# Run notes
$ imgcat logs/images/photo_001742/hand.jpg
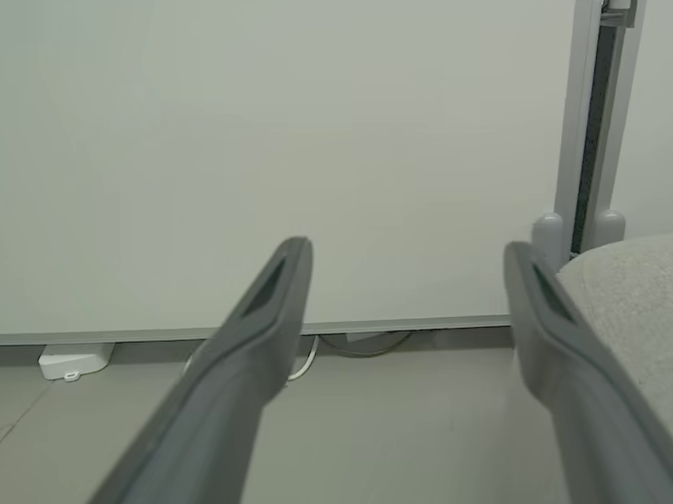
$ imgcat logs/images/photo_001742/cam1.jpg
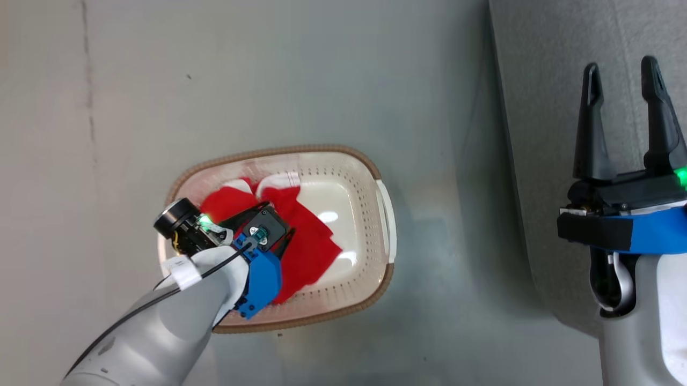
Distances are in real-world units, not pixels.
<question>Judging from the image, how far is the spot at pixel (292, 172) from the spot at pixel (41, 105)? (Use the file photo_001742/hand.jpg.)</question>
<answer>30.1 cm</answer>
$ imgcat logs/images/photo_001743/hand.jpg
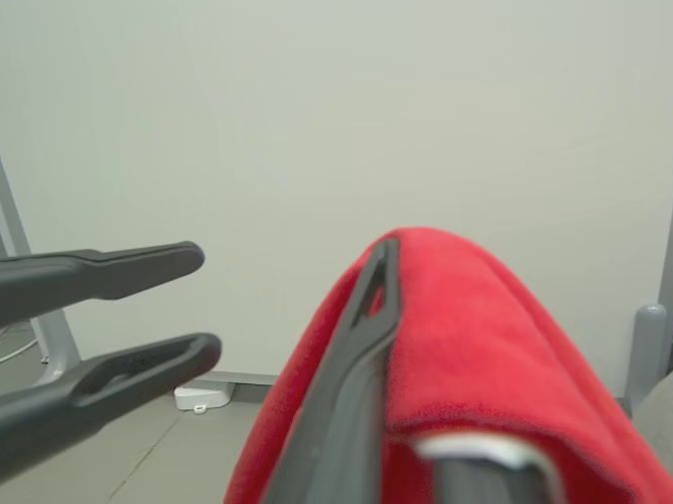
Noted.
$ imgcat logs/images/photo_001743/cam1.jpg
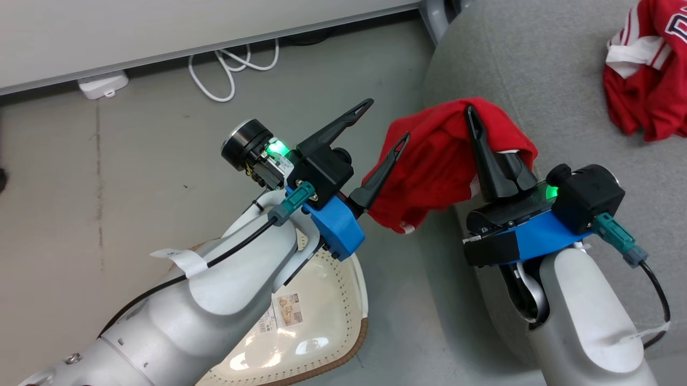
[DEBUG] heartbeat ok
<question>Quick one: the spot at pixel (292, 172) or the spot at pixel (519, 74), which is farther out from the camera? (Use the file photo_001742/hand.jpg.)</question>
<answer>The spot at pixel (292, 172)</answer>
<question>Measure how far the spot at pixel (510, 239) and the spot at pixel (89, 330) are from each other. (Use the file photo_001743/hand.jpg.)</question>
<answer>73.6 cm</answer>
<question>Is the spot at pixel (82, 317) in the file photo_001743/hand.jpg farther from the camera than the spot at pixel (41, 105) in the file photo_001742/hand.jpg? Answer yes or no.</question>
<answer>Yes</answer>
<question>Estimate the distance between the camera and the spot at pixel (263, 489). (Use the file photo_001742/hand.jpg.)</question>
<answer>60.7 cm</answer>
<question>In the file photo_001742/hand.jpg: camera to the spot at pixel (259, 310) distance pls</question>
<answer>8.9 cm</answer>
